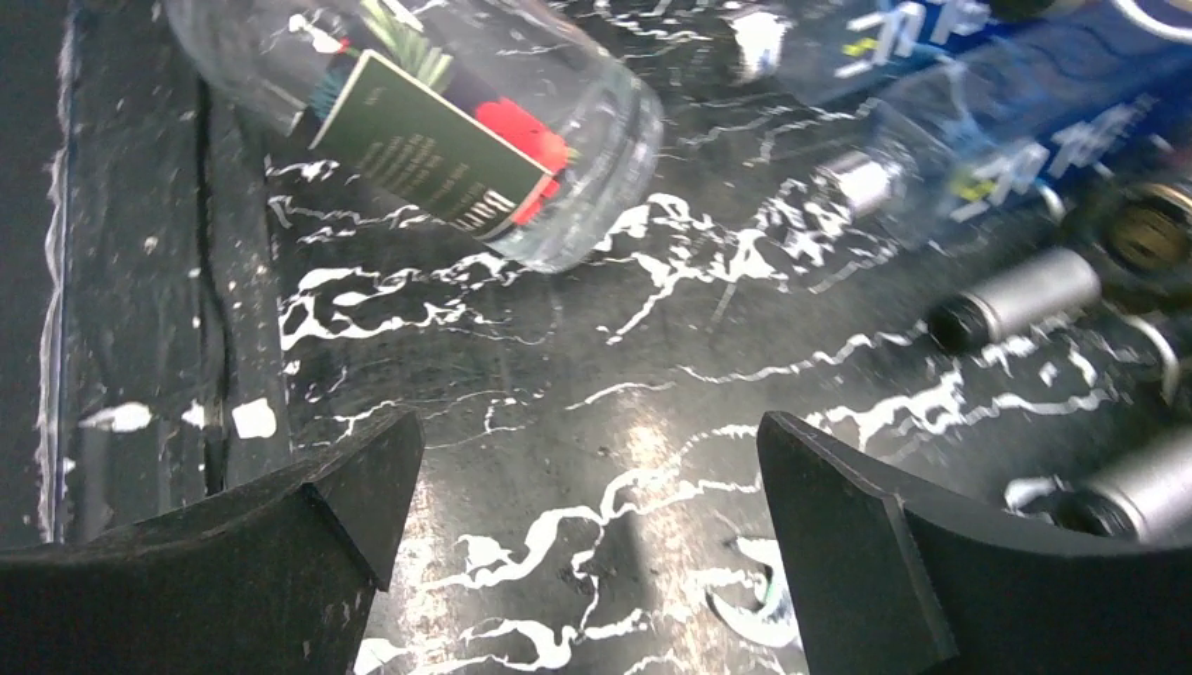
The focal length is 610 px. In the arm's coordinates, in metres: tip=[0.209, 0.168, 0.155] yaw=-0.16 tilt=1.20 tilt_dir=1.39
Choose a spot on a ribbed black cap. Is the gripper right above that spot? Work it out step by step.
Ribbed black cap: at (957, 324)
Where the gripper would land: (568, 481)
Error right in the image ≈ 0.169 m
Error up in the image ≈ 0.063 m
Image right, in the arm's axes = (cos(yaw), sin(yaw)) = (cos(-0.16), sin(-0.16)) = (0.987, -0.159)
Image up, in the arm's axes = (-sin(yaw), cos(yaw)) = (0.159, 0.987)
Move = error right * image right + error up * image up = 0.169 * (0.987, -0.159) + 0.063 * (0.159, 0.987) = (0.177, 0.035) m
New position = tip + move = (0.209, 0.168) + (0.177, 0.035) = (0.386, 0.203) m
Length of the move = sqrt(0.177^2 + 0.035^2) = 0.180 m
Lined up (within 0.02 m)? 0.180 >= 0.02, so no
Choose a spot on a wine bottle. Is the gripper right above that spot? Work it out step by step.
Wine bottle: at (1119, 260)
Where the gripper would land: (568, 481)
Error right in the image ≈ 0.243 m
Error up in the image ≈ 0.090 m
Image right, in the arm's axes = (cos(yaw), sin(yaw)) = (cos(-0.16), sin(-0.16)) = (0.987, -0.159)
Image up, in the arm's axes = (-sin(yaw), cos(yaw)) = (0.159, 0.987)
Move = error right * image right + error up * image up = 0.243 * (0.987, -0.159) + 0.090 * (0.159, 0.987) = (0.254, 0.050) m
New position = tip + move = (0.209, 0.168) + (0.254, 0.050) = (0.463, 0.218) m
Length of the move = sqrt(0.254^2 + 0.050^2) = 0.259 m
Lined up (within 0.02 m)? 0.259 >= 0.02, so no
